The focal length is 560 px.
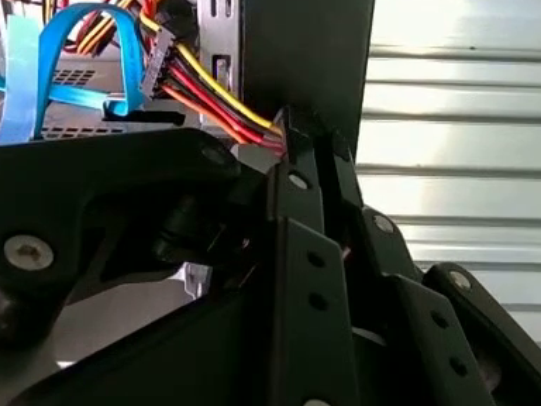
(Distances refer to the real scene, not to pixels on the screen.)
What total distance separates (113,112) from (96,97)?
0.01m

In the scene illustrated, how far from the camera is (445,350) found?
0.09 meters

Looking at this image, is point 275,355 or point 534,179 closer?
point 275,355

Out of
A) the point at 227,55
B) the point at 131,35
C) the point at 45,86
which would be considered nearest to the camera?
the point at 45,86

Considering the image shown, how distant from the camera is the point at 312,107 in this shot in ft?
0.55

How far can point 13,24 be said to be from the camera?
13.0cm

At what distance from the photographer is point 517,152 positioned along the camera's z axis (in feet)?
1.21

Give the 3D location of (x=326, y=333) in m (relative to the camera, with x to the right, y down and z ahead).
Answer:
(0.008, 0.019, 0.080)

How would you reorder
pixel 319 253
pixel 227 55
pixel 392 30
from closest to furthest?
pixel 319 253 < pixel 227 55 < pixel 392 30

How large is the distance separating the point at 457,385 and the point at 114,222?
6.2 cm

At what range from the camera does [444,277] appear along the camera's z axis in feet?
0.39

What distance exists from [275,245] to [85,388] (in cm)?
4.1

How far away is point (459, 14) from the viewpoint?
0.32 metres

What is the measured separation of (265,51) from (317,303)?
0.09m

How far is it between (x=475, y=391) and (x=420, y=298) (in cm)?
2.0

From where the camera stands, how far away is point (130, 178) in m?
0.10

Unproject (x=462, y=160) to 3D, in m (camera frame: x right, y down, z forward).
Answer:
(0.128, -0.029, 0.373)

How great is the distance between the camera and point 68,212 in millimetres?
82

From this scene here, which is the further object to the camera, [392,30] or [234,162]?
[392,30]

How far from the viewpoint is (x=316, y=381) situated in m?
0.07

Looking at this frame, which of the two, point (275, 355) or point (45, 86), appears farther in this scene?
point (45, 86)

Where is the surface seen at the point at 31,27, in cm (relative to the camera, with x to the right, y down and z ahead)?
(-5.7, -4.2, 13.1)

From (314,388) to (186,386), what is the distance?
16mm
